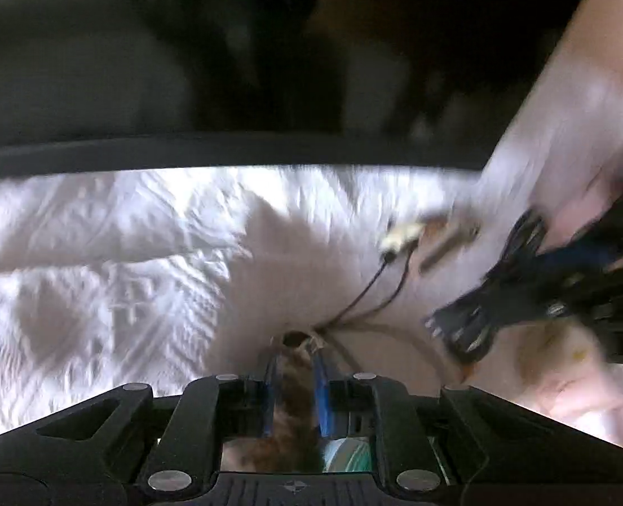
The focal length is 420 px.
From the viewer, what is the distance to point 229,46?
121 millimetres

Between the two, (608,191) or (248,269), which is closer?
(248,269)

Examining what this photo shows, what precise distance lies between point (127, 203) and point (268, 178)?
3.03 inches

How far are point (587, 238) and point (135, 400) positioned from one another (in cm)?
17.4

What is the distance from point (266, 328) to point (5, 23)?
0.166m

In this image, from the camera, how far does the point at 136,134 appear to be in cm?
14.0

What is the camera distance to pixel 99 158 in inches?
5.61

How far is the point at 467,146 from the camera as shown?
181 mm

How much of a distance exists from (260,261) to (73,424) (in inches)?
5.51

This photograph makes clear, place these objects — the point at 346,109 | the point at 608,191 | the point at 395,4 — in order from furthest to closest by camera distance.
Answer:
the point at 608,191 > the point at 346,109 > the point at 395,4

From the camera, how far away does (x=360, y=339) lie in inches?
8.91

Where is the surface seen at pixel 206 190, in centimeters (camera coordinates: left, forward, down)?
(5.6, 21.5, -3.3)

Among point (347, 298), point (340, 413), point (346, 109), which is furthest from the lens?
point (347, 298)

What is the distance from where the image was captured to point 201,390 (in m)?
0.089

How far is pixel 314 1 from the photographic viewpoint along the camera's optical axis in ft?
0.371

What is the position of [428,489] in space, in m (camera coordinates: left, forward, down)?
(-0.018, 0.057, 0.037)

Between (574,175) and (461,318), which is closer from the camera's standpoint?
(461,318)

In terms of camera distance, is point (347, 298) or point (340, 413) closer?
point (340, 413)

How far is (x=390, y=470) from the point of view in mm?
62

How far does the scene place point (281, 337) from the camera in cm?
19.6

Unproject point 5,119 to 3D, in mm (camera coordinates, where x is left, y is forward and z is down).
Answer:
(109, 115, -48)

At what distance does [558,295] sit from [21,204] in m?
0.240

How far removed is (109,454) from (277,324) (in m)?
0.139
